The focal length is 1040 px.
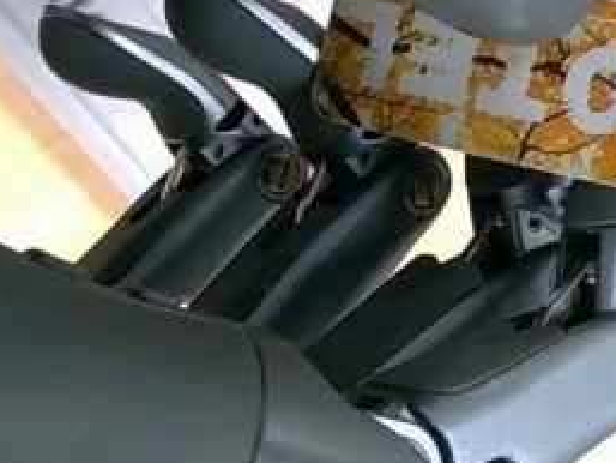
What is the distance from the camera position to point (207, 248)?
0.161 metres

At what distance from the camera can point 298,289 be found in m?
0.154

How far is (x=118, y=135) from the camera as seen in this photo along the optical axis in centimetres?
22.7

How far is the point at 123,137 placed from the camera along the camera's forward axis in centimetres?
22.8

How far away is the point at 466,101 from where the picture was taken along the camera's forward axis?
0.129 m

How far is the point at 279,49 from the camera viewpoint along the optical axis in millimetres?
156

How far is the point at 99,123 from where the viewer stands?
0.224 metres

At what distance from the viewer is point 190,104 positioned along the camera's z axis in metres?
0.166
